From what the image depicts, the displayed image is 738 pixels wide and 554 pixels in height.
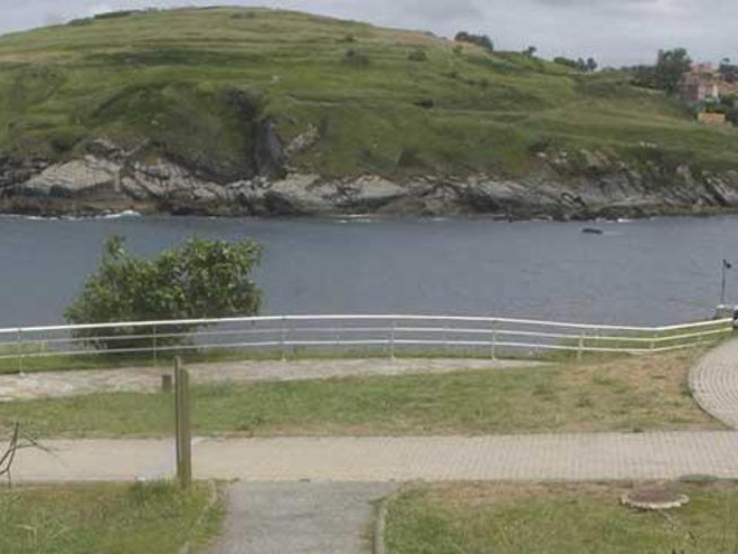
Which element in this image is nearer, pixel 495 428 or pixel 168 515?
pixel 168 515

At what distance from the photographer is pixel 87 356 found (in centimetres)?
2174

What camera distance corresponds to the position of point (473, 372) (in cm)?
1816

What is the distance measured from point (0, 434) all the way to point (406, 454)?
15.4ft

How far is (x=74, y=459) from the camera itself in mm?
12265

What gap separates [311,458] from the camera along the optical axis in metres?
12.3

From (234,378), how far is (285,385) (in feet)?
8.10

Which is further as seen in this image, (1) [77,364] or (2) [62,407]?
(1) [77,364]

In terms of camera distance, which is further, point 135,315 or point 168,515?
point 135,315

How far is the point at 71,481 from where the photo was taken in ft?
36.8

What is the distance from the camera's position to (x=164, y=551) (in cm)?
819

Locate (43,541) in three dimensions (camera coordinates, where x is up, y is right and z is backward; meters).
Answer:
(-1.42, -1.76, -6.53)

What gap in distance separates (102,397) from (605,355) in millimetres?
11667

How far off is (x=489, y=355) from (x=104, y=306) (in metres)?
7.73

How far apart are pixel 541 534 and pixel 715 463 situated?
11.2 feet

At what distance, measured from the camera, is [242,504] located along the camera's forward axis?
999 cm

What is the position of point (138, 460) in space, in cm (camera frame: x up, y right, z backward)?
(-183, -230, -1208)

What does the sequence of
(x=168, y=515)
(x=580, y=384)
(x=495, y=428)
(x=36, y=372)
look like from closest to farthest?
(x=168, y=515) → (x=495, y=428) → (x=580, y=384) → (x=36, y=372)

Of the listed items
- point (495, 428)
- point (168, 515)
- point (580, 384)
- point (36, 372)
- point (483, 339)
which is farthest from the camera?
point (483, 339)

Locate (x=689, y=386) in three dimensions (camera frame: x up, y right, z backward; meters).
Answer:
(-1.39, 4.06, -15.52)

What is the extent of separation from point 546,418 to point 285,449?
124 inches

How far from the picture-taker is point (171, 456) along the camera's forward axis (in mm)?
12248

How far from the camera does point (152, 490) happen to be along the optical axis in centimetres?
992
